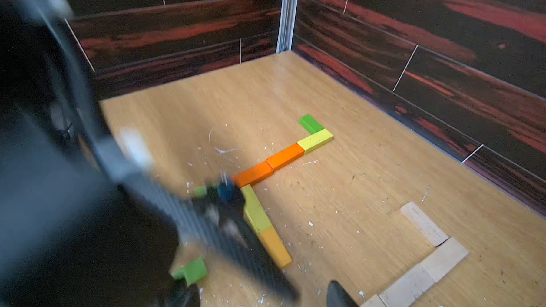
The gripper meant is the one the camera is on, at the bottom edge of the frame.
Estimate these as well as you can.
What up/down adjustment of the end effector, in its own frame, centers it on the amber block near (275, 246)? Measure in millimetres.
Down by 146 millimetres
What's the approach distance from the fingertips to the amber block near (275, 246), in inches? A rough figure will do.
7 inches
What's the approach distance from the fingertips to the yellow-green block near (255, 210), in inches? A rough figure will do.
9 inches
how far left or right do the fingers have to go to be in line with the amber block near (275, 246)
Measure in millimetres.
Right by 26 millimetres
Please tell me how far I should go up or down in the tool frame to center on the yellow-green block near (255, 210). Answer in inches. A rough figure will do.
Down by 5 inches
